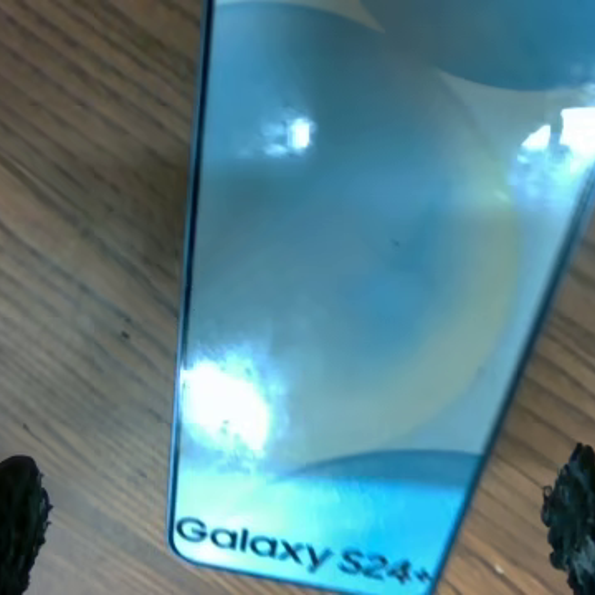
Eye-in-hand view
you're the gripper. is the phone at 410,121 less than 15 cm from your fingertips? yes
